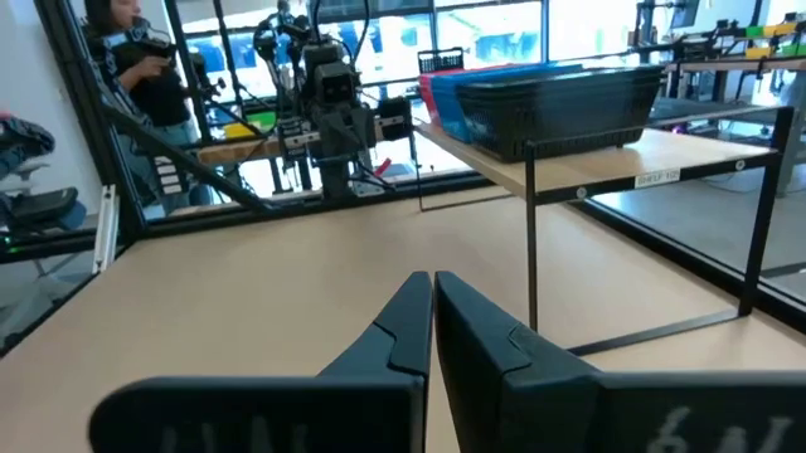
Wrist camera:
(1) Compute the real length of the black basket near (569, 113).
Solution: 6 in
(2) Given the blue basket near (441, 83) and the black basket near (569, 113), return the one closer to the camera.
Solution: The black basket
